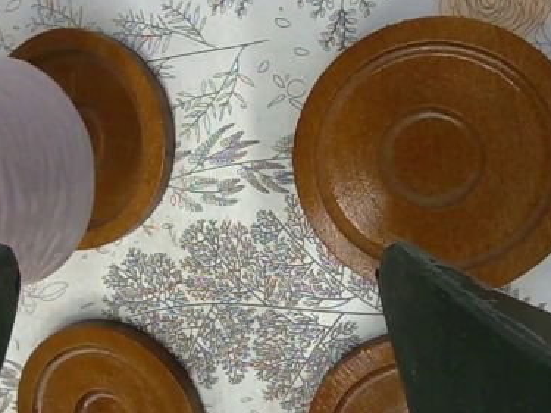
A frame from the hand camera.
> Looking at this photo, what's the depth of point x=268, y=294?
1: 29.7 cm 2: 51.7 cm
1
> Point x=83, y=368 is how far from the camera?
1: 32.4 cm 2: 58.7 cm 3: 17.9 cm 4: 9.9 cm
1
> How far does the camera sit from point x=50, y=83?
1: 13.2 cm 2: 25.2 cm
2
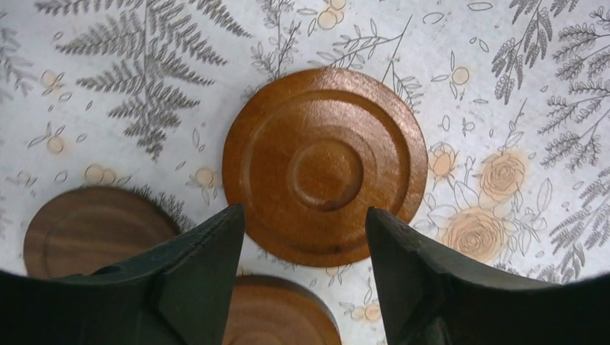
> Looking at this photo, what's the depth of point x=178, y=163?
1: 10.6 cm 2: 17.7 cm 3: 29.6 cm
2
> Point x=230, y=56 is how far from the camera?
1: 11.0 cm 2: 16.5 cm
2
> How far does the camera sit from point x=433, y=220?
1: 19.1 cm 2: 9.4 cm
1
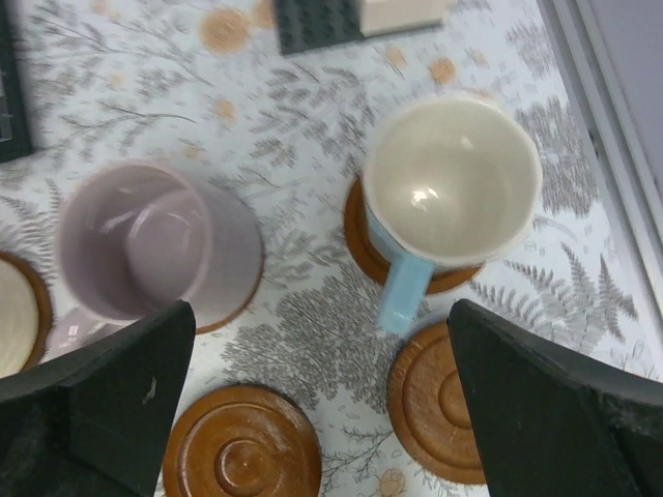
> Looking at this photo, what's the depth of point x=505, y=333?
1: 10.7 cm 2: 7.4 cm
1
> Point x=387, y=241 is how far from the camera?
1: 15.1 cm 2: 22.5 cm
2
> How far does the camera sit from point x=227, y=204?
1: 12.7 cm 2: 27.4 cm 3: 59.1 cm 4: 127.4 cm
2
